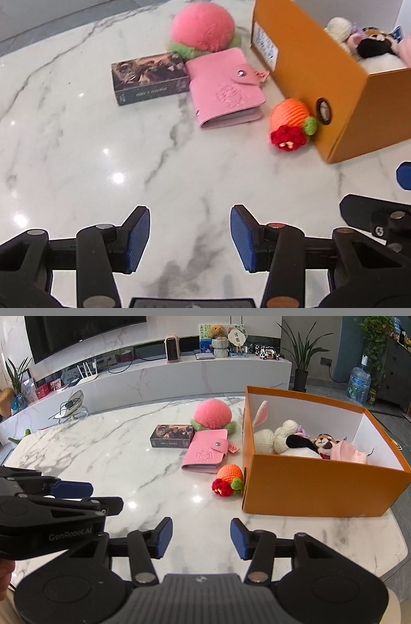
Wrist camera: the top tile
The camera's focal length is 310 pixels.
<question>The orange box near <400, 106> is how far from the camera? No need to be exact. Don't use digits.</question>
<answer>Ten inches.</answer>
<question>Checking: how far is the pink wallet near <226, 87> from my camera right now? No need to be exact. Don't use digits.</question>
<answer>Fourteen inches.</answer>
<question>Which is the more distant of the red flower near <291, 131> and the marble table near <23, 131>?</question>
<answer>The marble table.</answer>
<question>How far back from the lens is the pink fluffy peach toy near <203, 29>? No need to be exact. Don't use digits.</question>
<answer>Fourteen inches.</answer>
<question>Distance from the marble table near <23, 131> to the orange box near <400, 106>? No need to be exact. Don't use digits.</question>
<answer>Seventeen inches.</answer>
